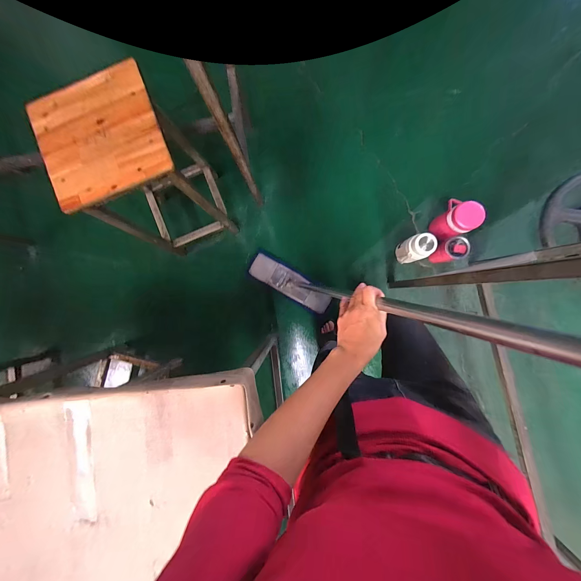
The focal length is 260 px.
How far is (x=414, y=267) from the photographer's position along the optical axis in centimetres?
115.8

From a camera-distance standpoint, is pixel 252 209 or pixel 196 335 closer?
pixel 252 209

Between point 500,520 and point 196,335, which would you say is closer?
point 500,520

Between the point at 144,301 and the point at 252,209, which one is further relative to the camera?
the point at 144,301

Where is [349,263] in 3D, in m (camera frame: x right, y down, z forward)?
(0.275, -0.124, 1.198)

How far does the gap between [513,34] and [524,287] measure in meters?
1.23

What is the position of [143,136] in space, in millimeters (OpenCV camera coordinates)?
(-347, -363, 611)

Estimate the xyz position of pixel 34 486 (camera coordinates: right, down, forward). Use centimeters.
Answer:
(-45.9, 35.0, 46.3)

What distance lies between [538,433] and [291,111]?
1.91 metres

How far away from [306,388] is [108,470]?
38.2 cm

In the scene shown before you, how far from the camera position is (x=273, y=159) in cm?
122.1

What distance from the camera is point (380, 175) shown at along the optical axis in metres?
1.20

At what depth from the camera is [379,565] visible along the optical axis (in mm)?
158

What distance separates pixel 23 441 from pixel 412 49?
2151 millimetres

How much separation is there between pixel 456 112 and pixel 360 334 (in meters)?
1.80

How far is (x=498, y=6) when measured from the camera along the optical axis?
123.6 cm

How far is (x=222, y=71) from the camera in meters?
0.85

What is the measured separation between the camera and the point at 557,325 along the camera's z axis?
3.791 feet

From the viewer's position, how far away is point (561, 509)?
3.912 ft

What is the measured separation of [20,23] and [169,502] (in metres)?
1.85

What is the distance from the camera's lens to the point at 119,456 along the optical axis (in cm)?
43.7

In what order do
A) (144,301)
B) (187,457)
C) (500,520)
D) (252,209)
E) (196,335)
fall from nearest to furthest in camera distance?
(500,520) < (187,457) < (252,209) < (144,301) < (196,335)

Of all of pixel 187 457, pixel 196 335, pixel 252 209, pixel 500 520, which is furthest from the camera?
pixel 196 335
